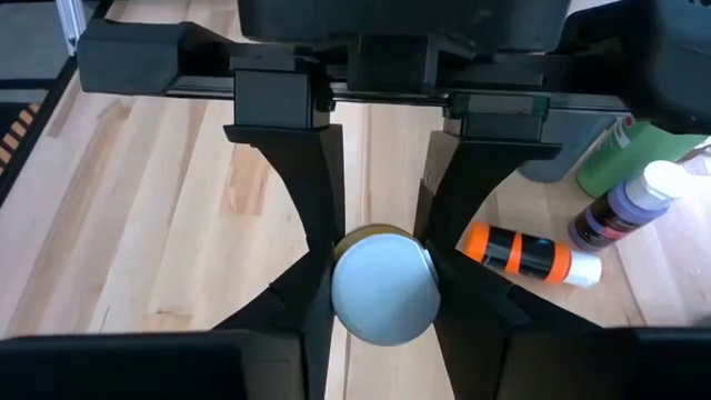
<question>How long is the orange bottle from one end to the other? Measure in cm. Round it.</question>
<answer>about 10 centimeters</answer>
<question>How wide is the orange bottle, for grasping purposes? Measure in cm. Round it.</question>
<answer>about 3 centimeters</answer>
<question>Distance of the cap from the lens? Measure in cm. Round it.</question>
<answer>about 9 centimeters</answer>
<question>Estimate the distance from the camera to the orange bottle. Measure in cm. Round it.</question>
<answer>about 28 centimeters</answer>
